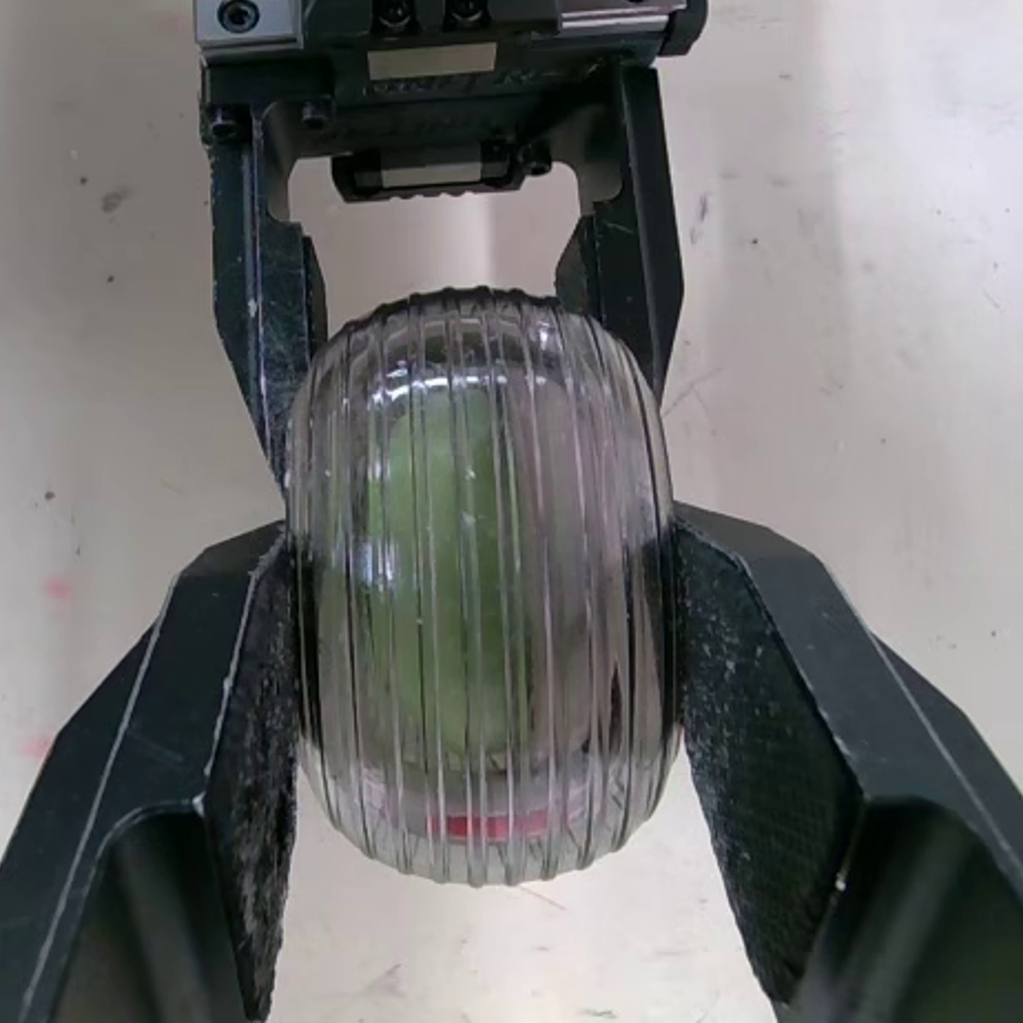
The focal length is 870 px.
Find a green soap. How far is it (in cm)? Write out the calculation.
Position in the image: (446, 536)
Edges: (428, 395), (455, 755)
Span in the image = √((455 − 428)² + (755 − 395)²) = 361 px
True span ≈ 3.7 cm
Distance = focal length × true span / span in the image = 870 × 3.7 / 361 = 8.9 cm
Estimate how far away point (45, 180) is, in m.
0.22
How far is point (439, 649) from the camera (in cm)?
8.6
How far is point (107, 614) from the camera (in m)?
0.20
